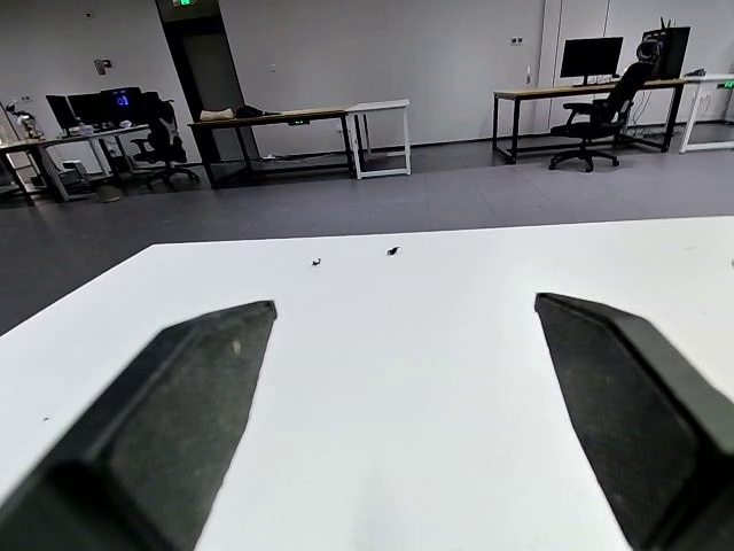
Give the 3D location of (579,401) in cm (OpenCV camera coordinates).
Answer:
(4.4, 2.4, 7.5)

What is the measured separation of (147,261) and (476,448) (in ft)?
1.718

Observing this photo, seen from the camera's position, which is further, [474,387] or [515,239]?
[515,239]

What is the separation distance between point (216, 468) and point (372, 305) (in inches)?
11.03

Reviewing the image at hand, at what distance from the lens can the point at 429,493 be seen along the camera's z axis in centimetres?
18.2

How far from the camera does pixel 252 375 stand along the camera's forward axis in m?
0.082

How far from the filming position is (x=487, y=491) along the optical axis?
0.180m

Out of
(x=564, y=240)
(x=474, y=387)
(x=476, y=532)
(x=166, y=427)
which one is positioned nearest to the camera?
(x=166, y=427)

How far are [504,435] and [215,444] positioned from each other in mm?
186

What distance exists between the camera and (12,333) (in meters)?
0.379

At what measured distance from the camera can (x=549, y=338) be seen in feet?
0.292

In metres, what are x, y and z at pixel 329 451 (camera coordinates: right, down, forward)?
(-0.028, 0.096, 0.208)

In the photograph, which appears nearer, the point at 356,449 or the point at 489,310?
the point at 356,449

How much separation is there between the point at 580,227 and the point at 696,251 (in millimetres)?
121

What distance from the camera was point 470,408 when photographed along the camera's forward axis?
8.97 inches

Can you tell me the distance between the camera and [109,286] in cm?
45.3

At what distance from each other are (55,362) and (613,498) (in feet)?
1.404

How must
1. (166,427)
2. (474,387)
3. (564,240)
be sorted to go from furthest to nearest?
(564,240)
(474,387)
(166,427)

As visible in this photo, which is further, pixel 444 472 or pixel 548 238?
pixel 548 238

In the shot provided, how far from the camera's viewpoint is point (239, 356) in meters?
0.077

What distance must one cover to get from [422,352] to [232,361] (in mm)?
217

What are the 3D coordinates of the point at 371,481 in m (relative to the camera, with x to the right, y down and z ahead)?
(-0.003, 0.104, 0.191)

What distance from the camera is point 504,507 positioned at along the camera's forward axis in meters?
0.173
